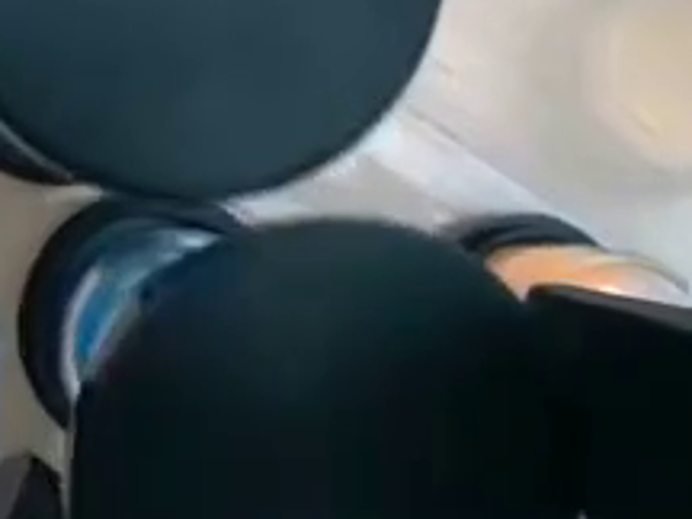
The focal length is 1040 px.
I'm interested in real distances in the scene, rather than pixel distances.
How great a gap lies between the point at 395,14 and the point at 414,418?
0.04 meters

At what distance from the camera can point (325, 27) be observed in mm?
89

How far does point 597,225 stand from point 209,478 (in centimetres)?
14.9

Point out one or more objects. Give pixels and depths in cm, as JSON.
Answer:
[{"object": "short black cylinder", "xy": [321, 427], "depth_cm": 9.0}]

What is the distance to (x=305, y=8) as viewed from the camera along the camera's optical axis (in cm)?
8.8

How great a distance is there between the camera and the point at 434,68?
0.21m

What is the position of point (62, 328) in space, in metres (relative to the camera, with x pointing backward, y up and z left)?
(-0.172, -0.012, 0.048)

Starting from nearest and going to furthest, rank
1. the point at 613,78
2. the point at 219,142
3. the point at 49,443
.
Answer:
the point at 219,142
the point at 49,443
the point at 613,78

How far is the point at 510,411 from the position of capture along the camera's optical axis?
0.10 m

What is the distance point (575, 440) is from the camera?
0.10m

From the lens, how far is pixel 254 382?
0.292 feet

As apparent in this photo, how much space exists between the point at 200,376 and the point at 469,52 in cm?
13.6

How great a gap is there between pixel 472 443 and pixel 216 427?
0.02 meters

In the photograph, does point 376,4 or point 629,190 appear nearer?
point 376,4

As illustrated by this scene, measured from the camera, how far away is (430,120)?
0.21 metres

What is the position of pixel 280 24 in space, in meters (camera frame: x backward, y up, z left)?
(-0.088, 0.020, 0.006)

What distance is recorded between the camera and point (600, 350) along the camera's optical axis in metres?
0.10

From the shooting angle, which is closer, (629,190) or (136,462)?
(136,462)
